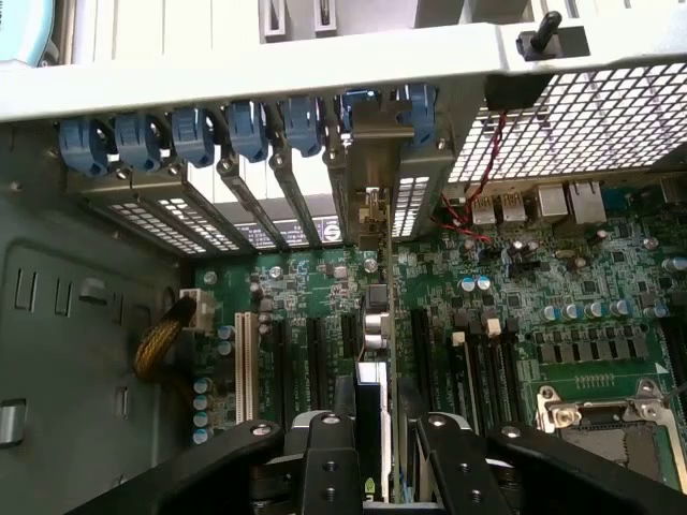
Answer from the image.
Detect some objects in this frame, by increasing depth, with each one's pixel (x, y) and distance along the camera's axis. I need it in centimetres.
1. blue plastic latch: [422, 97], 14.3 cm
2. blue plastic latch: [350, 98], 14.4 cm
3. blue plastic latch: [303, 131], 14.7 cm
4. blue plastic latch: [191, 135], 14.7 cm
5. blue plastic latch: [248, 137], 14.8 cm
6. blue plastic latch: [137, 146], 14.8 cm
7. blue plastic latch: [82, 147], 14.8 cm
8. red wire: [496, 138], 15.8 cm
9. light blue plastic object: [201, 436], 23.5 cm
10. light blue plastic object: [201, 420], 23.7 cm
11. light blue plastic object: [200, 402], 23.9 cm
12. light blue plastic object: [202, 385], 24.3 cm
13. light blue plastic object: [224, 348], 24.7 cm
14. light blue plastic object: [225, 332], 25.0 cm
15. green motherboard: [324, 285], 25.9 cm

